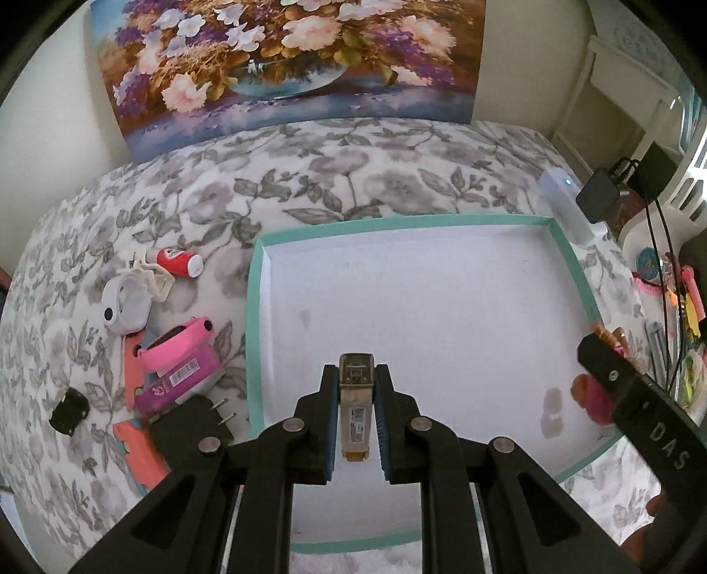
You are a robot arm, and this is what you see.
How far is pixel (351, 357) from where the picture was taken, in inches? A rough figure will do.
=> 5 inches.
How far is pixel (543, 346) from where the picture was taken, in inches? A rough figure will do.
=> 8 inches.
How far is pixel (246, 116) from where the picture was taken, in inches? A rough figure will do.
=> 13 inches.
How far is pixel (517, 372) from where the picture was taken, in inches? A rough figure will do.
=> 7 inches.
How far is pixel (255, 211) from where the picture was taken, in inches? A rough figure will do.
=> 10 inches.
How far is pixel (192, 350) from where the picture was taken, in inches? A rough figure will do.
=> 7 inches.
